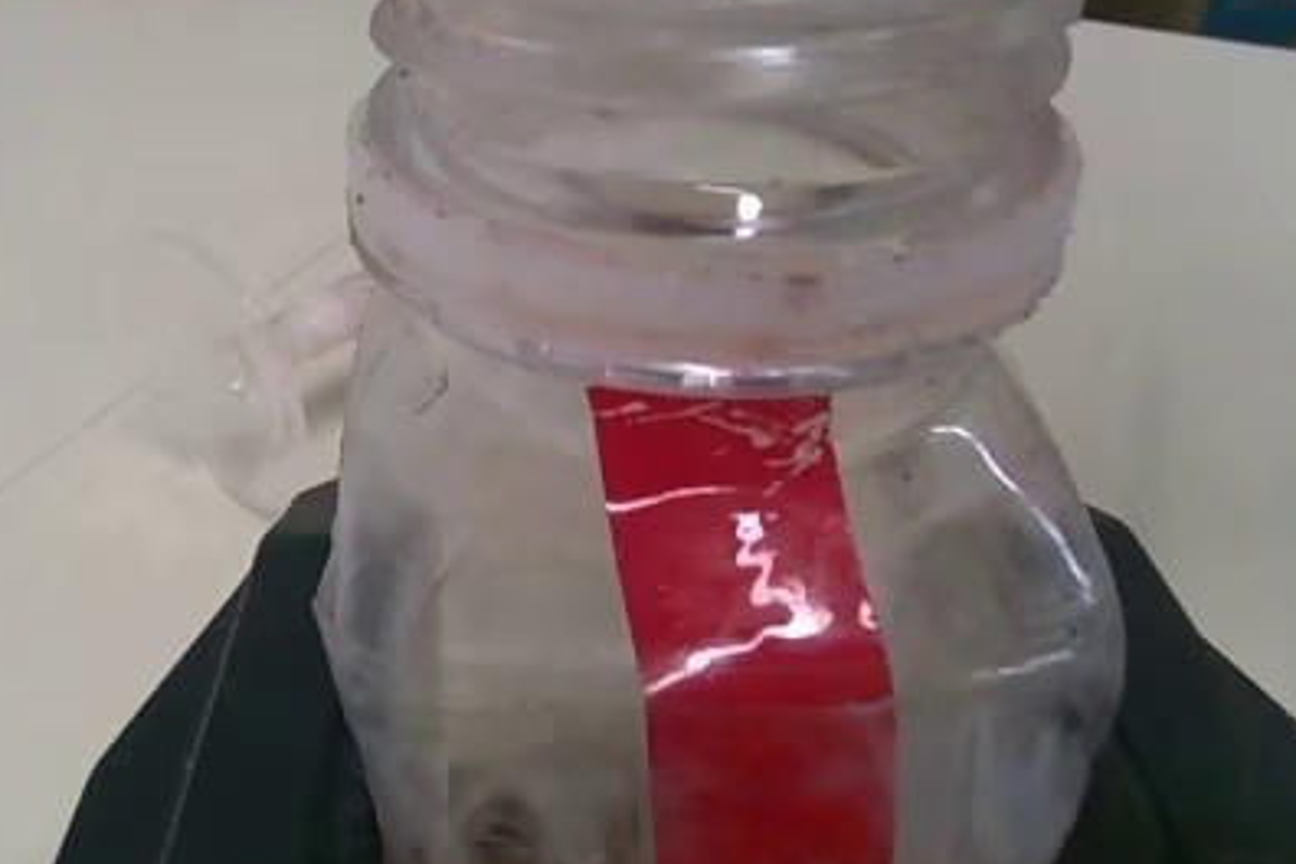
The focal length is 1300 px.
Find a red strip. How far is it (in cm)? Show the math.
Location: (754, 623)
Opposite edges: (651, 783), (895, 757)
Size in the image = √((895 - 651)² + (783 - 757)²) = 245 px
True size ≈ 1.1 cm
Depth = focal length · true size / size in the image = 1300 · 1.1 / 245 = 5.8 cm
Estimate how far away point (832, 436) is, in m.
0.064
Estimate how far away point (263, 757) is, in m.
0.063
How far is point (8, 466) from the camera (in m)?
0.312
